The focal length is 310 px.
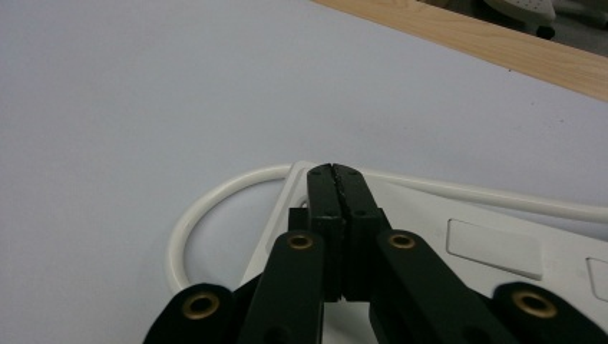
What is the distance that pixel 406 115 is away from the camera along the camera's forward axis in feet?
0.580

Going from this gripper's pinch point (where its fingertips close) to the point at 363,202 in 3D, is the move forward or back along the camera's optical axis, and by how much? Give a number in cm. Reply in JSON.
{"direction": "back", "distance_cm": 3.2}

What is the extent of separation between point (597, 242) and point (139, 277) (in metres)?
0.167

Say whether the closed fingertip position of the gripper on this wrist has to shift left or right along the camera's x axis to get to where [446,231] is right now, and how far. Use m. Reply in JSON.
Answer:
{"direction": "right", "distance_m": 0.040}

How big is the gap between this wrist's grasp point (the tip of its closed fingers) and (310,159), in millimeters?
48

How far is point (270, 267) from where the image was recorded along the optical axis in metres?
0.061

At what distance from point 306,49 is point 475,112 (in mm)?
116

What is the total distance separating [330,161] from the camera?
0.158 m

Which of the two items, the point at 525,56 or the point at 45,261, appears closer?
the point at 45,261

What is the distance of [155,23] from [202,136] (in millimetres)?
133

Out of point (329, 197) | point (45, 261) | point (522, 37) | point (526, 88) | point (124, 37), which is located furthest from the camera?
point (522, 37)

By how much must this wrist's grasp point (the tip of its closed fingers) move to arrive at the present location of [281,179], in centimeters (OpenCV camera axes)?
(-1.9, -0.3, 3.6)

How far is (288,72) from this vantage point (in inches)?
7.93

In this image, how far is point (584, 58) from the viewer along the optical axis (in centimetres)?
24.5

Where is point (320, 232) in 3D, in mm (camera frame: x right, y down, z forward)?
(4, 15, 76)

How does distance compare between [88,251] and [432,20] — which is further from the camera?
[432,20]

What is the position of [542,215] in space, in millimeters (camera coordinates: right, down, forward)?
(106, 20, 137)

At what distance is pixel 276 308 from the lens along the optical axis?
0.051 m

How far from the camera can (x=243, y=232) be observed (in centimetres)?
13.3

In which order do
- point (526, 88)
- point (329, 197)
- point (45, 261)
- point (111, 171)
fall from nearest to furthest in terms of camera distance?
point (329, 197)
point (45, 261)
point (111, 171)
point (526, 88)

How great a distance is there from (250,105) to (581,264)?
162 millimetres

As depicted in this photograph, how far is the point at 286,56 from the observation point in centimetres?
21.1

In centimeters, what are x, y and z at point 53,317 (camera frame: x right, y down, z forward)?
(-9.3, 5.4, 11.5)

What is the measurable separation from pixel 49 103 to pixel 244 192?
0.141 m

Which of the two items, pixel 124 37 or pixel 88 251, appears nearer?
pixel 88 251

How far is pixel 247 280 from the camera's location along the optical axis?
83 millimetres
